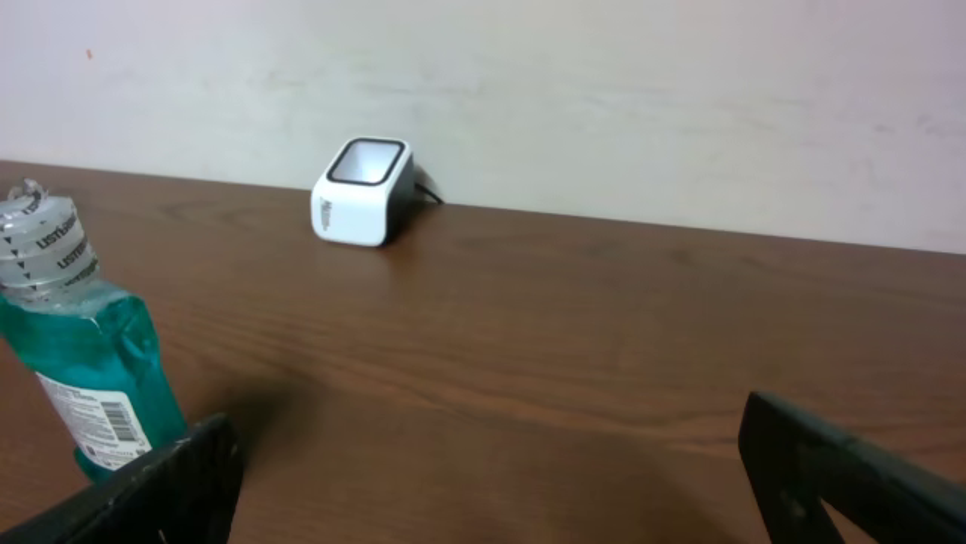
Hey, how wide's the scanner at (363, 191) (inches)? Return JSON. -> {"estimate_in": 4.6}
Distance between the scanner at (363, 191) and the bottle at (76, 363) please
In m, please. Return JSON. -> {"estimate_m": 0.319}
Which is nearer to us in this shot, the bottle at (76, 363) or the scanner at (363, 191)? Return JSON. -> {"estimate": "bottle"}
